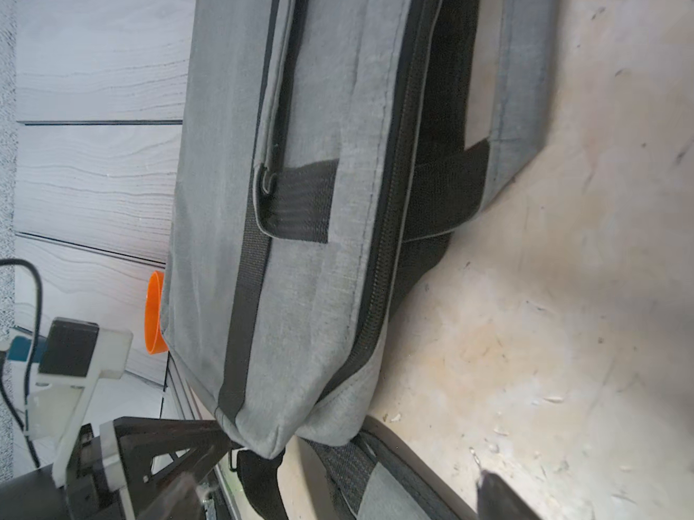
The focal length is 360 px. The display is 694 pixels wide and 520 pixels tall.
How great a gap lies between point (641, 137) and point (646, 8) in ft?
0.135

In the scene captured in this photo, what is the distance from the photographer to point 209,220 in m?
0.271

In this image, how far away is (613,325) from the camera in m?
0.122

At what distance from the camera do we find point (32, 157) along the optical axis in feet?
1.557

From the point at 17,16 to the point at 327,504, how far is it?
0.627 meters

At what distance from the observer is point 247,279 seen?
0.215 meters

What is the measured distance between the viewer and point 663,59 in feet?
0.392

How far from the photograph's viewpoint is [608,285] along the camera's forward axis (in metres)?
0.125

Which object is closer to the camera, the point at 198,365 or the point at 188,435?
the point at 188,435

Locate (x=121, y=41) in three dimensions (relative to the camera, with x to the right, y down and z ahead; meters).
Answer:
(-0.301, -0.270, 0.473)

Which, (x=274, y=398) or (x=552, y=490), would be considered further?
(x=274, y=398)

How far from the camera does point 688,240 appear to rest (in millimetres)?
110

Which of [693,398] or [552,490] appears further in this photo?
[552,490]

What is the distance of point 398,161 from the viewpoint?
138mm

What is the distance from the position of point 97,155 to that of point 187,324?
34.0cm

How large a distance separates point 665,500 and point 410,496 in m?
0.106

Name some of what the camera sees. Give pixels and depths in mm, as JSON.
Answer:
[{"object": "dark zipper", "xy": [386, 227], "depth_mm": 141}]

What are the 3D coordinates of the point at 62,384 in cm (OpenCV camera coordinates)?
(-16.9, 6.9, 20.4)
